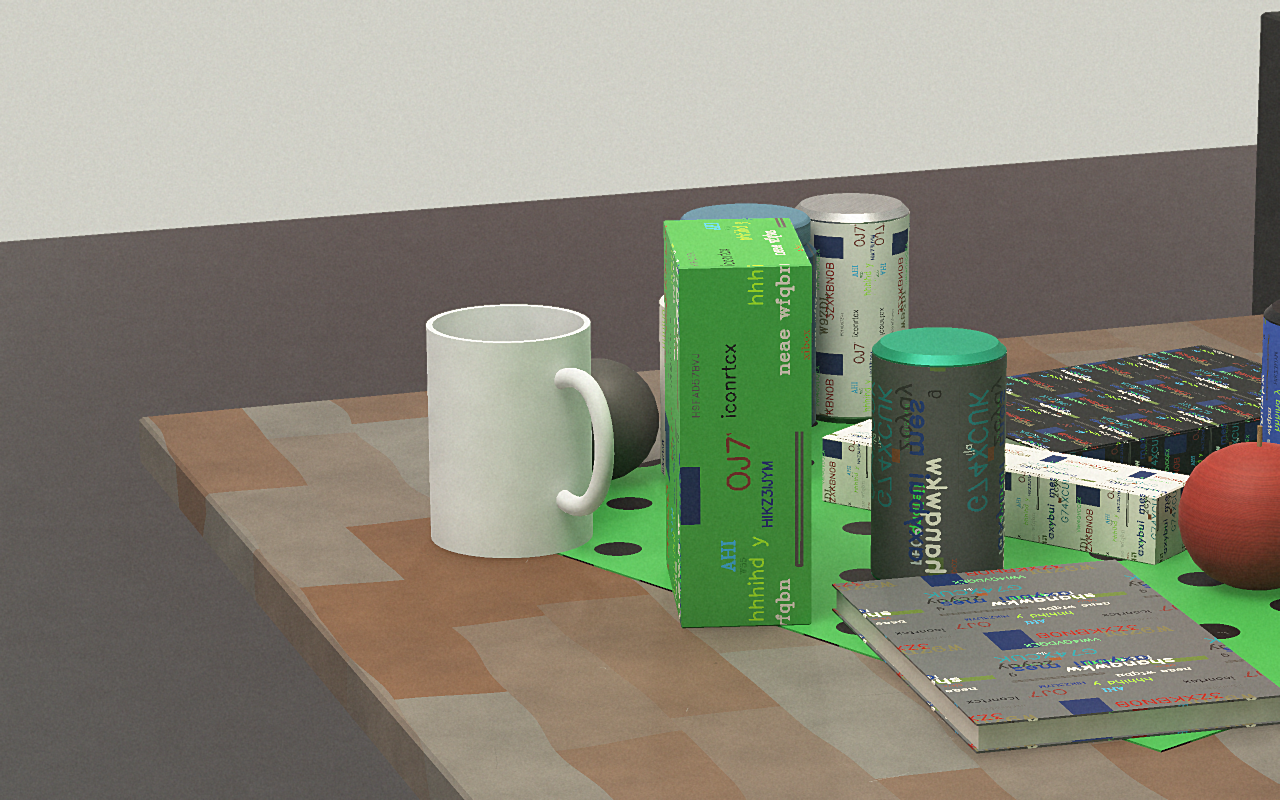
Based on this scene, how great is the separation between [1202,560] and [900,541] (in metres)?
0.148

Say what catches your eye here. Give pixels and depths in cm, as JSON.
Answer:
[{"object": "mug", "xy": [514, 431], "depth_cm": 205.2}]

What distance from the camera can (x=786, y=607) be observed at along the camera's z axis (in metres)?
1.953

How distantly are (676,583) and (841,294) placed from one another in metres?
0.362

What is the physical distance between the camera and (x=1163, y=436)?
2.189 m

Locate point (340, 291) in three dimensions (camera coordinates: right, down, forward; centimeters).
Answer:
(-45.2, -16.4, 614.6)

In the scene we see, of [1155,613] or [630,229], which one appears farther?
[630,229]

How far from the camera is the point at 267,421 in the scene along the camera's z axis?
2.339m

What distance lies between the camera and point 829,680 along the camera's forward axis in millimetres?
1879

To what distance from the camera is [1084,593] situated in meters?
1.956

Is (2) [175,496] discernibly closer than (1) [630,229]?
Yes

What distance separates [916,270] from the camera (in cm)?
624.8

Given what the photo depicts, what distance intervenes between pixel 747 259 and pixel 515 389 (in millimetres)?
179

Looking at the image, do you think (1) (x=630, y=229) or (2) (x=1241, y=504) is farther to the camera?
(1) (x=630, y=229)

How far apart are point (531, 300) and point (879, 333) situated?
12.421 ft

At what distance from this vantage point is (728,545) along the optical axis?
6.376 feet

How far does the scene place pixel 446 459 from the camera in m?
2.070

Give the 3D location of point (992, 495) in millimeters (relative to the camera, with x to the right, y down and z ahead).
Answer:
(173, 47, 1994)
